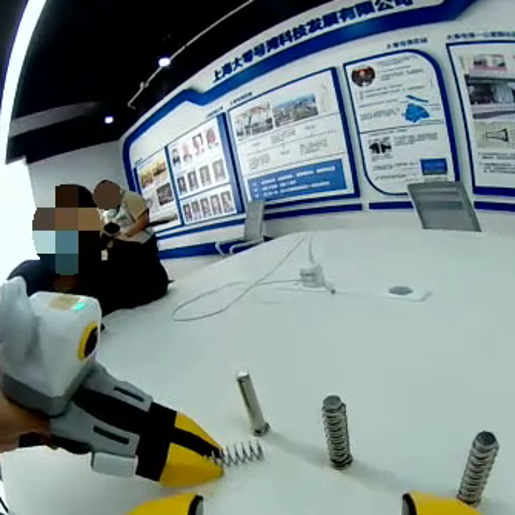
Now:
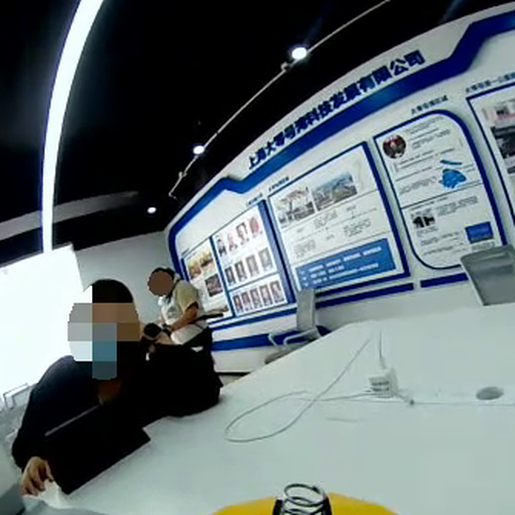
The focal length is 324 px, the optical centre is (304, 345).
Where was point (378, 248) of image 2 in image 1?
[332, 167]
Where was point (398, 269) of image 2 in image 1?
[349, 189]
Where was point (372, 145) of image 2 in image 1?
[341, 71]
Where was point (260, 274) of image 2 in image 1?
[212, 184]
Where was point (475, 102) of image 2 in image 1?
[455, 49]
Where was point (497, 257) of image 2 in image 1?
[447, 192]
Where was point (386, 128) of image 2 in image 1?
[358, 57]
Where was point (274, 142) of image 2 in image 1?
[242, 58]
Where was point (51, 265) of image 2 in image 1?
[3, 180]
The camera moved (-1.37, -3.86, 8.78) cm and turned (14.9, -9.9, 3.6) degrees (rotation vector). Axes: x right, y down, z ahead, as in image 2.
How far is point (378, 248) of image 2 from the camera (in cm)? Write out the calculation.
Match in image 1: (332, 167)
Lens distortion: too large to triangulate
Depth by eye ≈ 230.9 cm
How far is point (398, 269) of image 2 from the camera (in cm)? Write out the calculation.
Match in image 1: (349, 189)
Lens distortion: too large to triangulate
Depth by eye ≈ 226.8 cm
